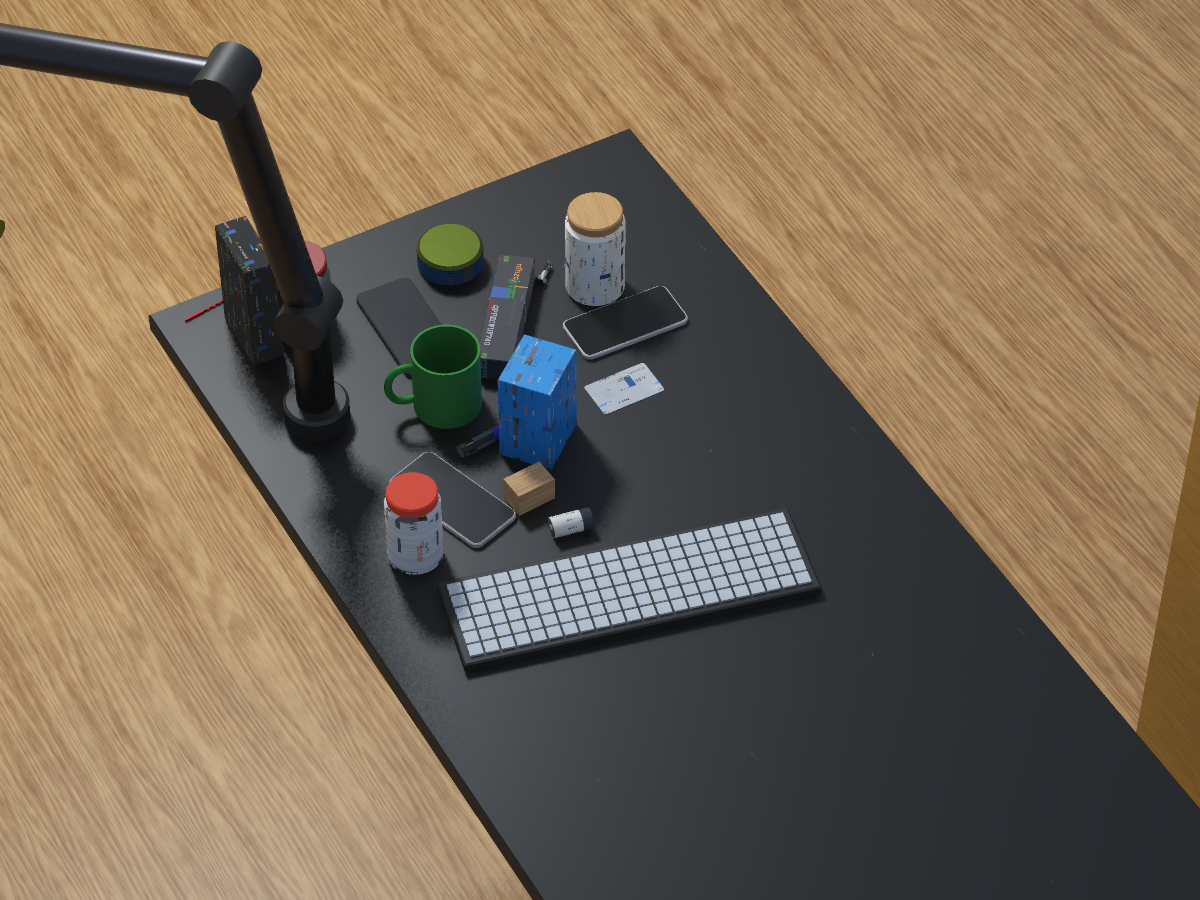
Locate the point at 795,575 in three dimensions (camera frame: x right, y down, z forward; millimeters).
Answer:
(231, 148, 4194)

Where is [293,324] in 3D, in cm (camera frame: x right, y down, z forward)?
(-36.3, -14.9, 421.5)

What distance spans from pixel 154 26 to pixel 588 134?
810mm

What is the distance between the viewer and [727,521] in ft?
13.958

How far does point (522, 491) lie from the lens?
13.967 ft

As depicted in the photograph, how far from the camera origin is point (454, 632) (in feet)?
13.584

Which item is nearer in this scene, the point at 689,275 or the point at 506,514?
the point at 506,514

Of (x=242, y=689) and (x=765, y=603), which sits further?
(x=242, y=689)

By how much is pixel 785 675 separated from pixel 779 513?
234mm

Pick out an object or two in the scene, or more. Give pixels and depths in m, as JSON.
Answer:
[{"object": "battery", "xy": [571, 522], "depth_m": 4.241}, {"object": "phone", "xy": [625, 322], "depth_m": 4.483}]

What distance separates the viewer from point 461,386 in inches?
170.19

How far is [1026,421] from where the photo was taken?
5616 millimetres

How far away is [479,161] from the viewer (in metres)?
6.011

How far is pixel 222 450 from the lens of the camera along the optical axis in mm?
5571

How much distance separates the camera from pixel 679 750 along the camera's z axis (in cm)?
404.3

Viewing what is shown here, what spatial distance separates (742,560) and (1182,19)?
7.841ft

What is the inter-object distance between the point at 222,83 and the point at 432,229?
2.108ft

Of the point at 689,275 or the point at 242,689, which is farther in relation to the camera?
the point at 242,689
